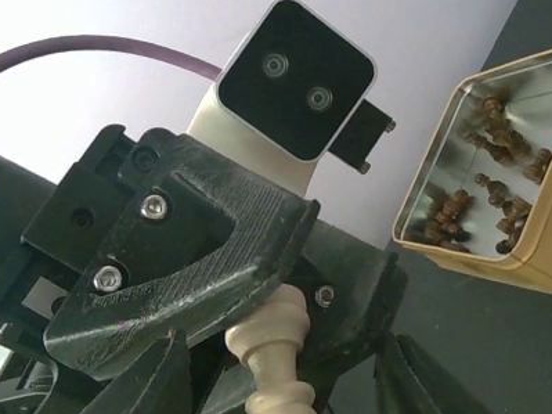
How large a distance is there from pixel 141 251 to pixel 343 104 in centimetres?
7.6

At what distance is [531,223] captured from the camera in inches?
14.36

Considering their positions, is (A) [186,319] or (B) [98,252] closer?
(A) [186,319]

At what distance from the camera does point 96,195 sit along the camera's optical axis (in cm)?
15.5

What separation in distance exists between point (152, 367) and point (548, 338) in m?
0.371

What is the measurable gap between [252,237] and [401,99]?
0.651 meters

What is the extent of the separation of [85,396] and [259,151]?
15.4cm

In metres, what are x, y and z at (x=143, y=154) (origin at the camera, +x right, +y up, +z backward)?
(-0.037, 0.015, -0.151)

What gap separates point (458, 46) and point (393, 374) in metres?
0.702

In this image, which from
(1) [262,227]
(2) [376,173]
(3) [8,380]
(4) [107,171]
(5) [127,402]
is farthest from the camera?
(2) [376,173]

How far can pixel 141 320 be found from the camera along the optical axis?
106mm

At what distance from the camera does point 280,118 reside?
164 millimetres

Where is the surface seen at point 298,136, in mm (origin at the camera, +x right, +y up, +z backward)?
(7, 22, -165)

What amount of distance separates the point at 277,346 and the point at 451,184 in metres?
0.476

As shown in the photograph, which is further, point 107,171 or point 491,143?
point 491,143

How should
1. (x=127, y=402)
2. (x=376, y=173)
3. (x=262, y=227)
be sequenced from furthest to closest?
(x=376, y=173), (x=262, y=227), (x=127, y=402)

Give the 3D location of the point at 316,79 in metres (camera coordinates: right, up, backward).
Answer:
(0.012, 0.039, -0.165)

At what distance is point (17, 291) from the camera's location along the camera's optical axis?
15.1cm

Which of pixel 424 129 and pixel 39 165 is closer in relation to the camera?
pixel 39 165

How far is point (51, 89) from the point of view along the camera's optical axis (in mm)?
621

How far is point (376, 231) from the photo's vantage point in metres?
0.730

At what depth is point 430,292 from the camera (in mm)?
531

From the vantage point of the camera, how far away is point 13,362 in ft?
0.914
